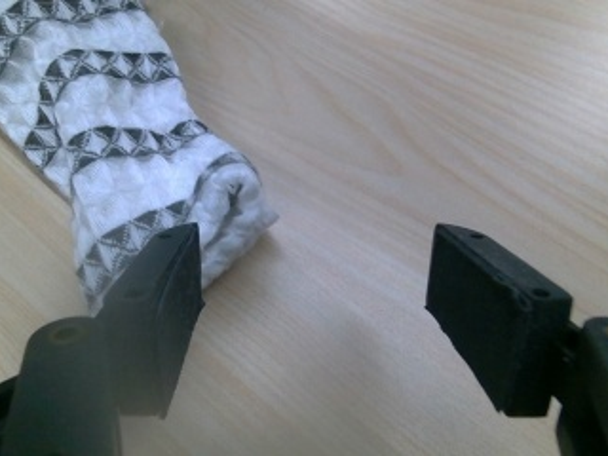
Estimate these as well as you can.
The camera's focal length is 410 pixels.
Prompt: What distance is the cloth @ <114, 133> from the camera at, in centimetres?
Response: 14.0 centimetres

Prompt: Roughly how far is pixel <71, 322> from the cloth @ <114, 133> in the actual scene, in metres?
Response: 0.094 metres

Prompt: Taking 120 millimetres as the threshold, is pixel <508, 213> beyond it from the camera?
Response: Yes

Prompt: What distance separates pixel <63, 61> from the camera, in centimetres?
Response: 14.7 centimetres

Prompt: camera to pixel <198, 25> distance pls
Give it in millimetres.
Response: 204 millimetres

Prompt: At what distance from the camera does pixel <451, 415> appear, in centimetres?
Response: 14.3 centimetres

